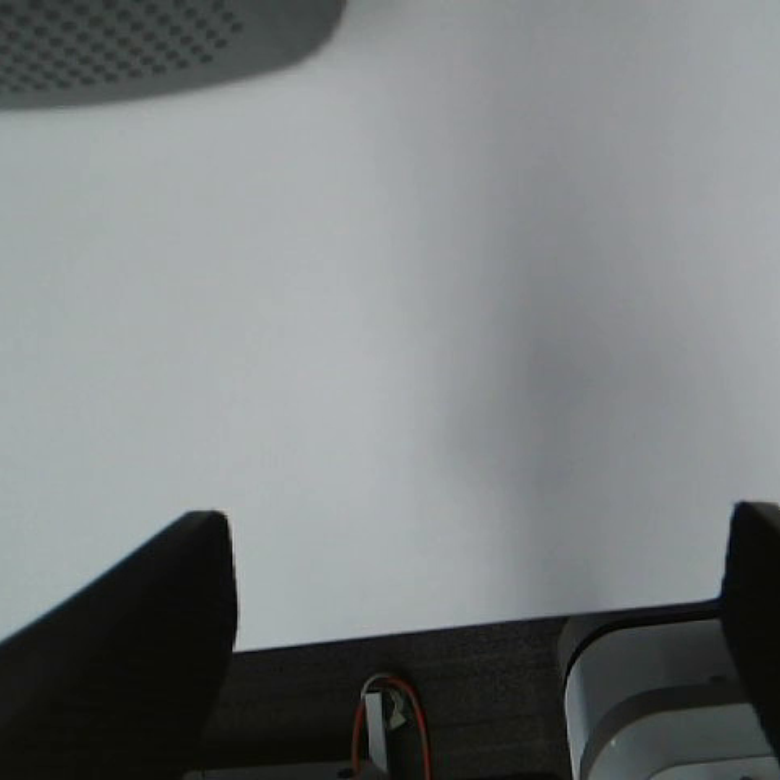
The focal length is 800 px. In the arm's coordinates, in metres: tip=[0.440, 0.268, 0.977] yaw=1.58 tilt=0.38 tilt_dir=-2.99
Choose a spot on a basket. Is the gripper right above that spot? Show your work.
Basket: pixel (138, 43)
Spot straight below the gripper: (494, 431)
Gap right in the image ~ -0.138 m
Gap up in the image ~ 0.151 m
Image right, in the arm's axes = (cos(yaw), sin(yaw)) = (cos(1.58), sin(1.58)) = (-0.009, 1.000)
Image up, in the arm's axes = (-sin(yaw), cos(yaw)) = (-1.000, -0.009)
Move = gap right * image right + gap up * image up = -0.138 * (-0.009, 1.000) + 0.151 * (-1.000, -0.009) = (-0.150, -0.139) m
New position = tip + move = (0.440, 0.268) + (-0.150, -0.139) = (0.290, 0.129) m
Distance to move = sqrt((-0.150)**2 + (-0.139)**2) = 0.205 m
Lined up (within 0.02 m)? 0.205 >= 0.02, so no
